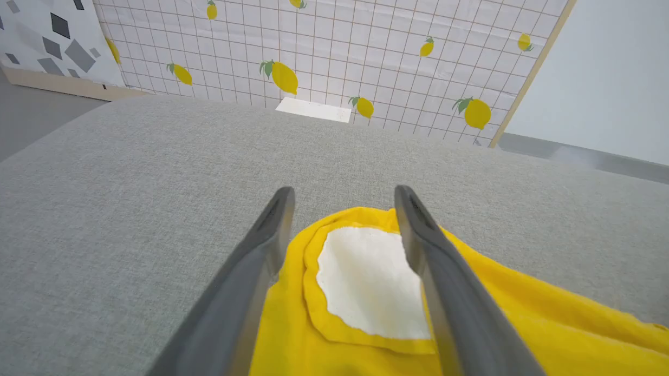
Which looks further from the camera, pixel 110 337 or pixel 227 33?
pixel 227 33

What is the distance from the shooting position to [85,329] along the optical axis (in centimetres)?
13.3

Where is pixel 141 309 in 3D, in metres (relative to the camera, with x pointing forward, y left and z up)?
(0.143, 0.106, -0.066)

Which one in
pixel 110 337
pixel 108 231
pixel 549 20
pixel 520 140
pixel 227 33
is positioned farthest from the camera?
pixel 520 140

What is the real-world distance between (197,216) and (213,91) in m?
0.818

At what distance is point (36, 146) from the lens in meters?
0.249

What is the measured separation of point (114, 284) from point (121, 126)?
207mm

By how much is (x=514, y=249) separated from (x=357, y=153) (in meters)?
0.161

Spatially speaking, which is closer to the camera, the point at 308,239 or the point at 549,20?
the point at 308,239

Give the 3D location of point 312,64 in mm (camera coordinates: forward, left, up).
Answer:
(765, 65, 367)

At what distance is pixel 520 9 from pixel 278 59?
2.103ft

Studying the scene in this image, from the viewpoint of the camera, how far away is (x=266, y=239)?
0.085 metres

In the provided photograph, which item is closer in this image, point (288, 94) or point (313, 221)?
point (313, 221)

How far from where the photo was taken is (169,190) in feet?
0.690

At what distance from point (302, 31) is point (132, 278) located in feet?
2.422

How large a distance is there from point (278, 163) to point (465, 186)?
7.13 inches

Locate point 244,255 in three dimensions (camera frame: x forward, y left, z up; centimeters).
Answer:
(7.8, 2.6, -2.0)

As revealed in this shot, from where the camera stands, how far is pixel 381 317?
15.0cm

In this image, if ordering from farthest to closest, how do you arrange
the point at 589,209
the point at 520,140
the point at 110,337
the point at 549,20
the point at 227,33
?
1. the point at 520,140
2. the point at 227,33
3. the point at 549,20
4. the point at 589,209
5. the point at 110,337

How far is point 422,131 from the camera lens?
2.826 ft

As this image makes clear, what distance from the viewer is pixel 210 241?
179 millimetres

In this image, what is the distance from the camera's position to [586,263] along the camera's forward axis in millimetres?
201

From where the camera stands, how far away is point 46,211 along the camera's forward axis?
0.185 m
